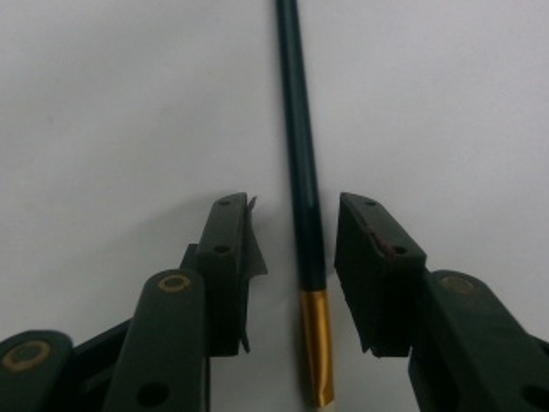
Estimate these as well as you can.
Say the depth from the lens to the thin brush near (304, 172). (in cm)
10.7 centimeters.
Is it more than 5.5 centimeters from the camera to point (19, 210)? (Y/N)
Y.
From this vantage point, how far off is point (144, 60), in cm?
10.2 centimeters.
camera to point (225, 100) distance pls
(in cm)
10.5 centimeters.
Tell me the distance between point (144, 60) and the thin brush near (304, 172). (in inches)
2.2 inches.
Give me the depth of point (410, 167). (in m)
0.112 meters.
